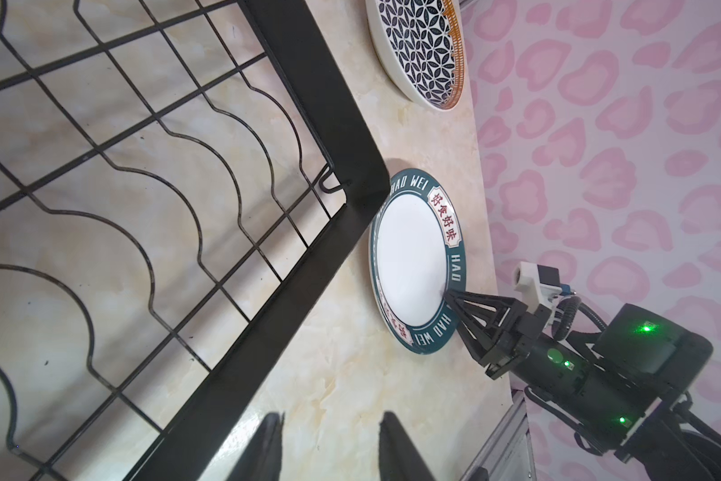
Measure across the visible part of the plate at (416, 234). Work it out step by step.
True size: about 20.3 cm
Edges: (417, 169), (417, 352)
Apparent size = 352 - 169 = 183 px
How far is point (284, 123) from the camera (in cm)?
24.6
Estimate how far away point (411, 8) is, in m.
0.400
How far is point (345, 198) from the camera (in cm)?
27.9
